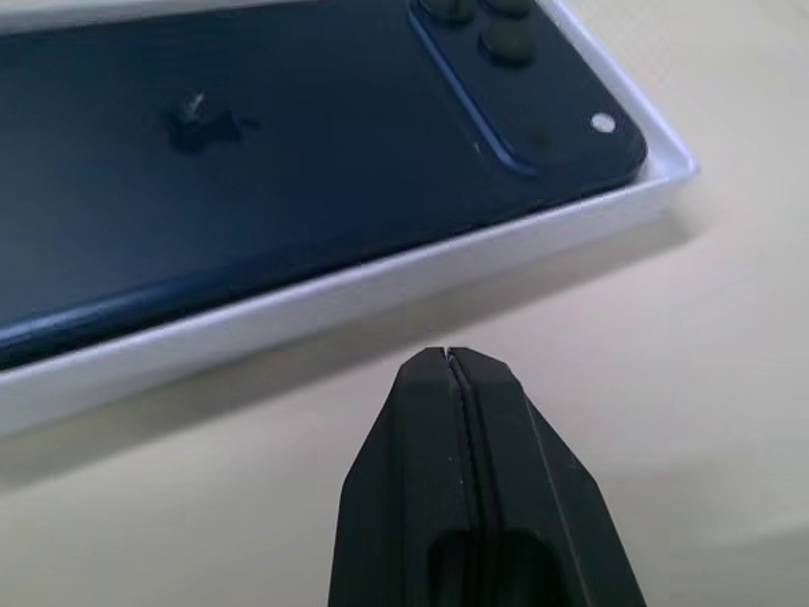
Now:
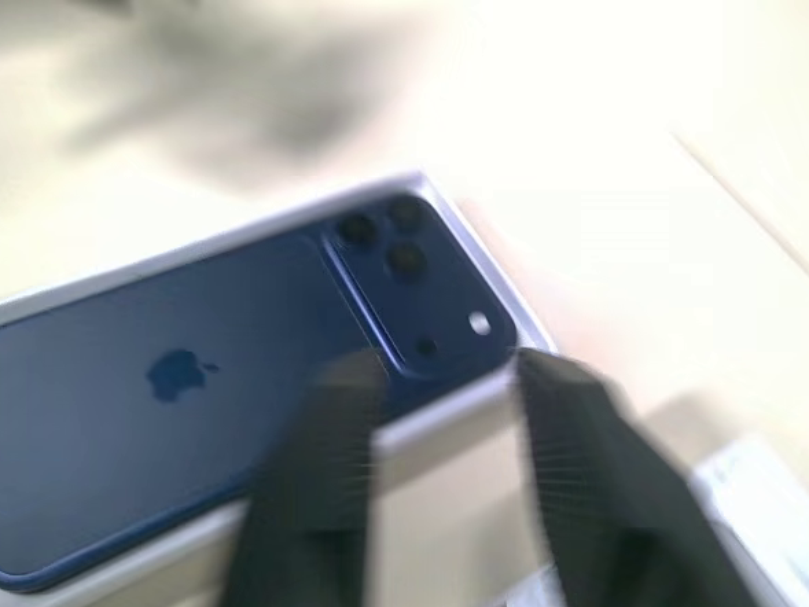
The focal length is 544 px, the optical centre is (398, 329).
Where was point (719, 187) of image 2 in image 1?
out of view
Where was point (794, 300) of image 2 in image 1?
out of view
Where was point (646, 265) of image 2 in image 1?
out of view
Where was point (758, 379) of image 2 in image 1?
out of view
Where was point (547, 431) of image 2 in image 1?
on the gripper
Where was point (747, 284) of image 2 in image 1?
out of view
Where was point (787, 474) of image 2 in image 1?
out of view
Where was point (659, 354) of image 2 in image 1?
out of view
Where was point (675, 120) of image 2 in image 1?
out of view
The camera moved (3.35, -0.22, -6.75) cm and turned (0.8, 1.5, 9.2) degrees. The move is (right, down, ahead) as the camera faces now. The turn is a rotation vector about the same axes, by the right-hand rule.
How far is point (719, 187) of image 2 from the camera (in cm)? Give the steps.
In image 1: out of view, so can't triangulate
Depth ≈ 24.3 cm
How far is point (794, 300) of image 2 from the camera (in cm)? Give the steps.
In image 1: out of view, so can't triangulate
Depth ≈ 21.7 cm
